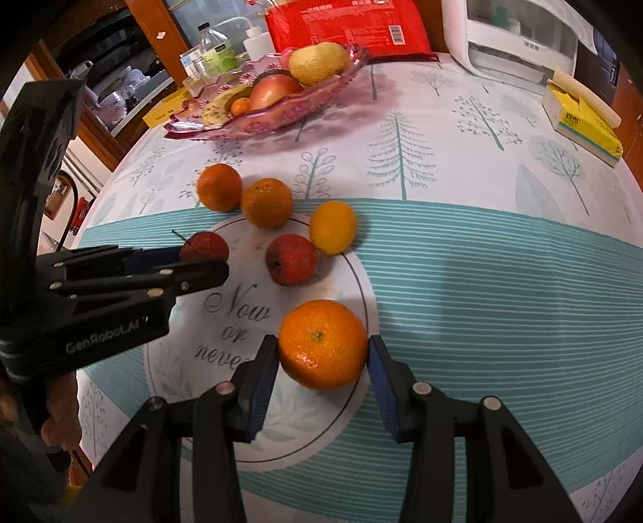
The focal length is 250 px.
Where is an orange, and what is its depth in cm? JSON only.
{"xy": [322, 336], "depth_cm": 10.3}
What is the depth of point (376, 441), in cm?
11.6
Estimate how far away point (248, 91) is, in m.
0.277
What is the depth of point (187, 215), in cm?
23.2
